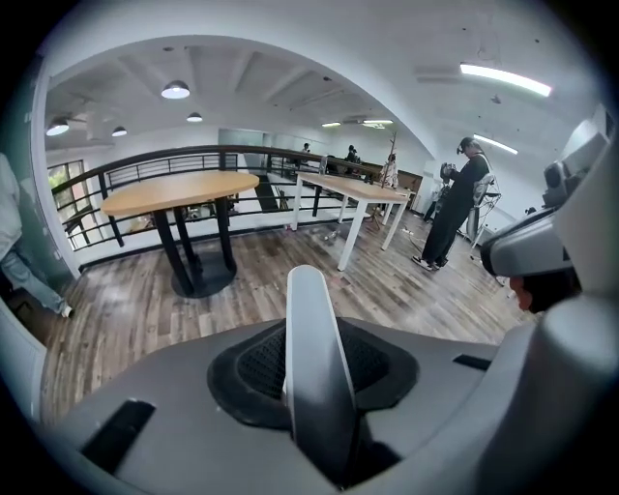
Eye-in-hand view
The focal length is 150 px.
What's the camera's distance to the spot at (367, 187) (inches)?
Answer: Roughly 55.4 inches from the viewpoint.
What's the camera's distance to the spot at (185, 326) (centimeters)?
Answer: 66.8 centimeters from the camera.
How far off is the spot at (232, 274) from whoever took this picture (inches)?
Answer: That's 43.4 inches.
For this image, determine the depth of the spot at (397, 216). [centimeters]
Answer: 168.7 centimeters or so.
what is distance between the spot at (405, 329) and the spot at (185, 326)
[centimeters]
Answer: 151.6 centimeters
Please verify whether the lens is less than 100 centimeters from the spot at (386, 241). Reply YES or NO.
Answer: NO
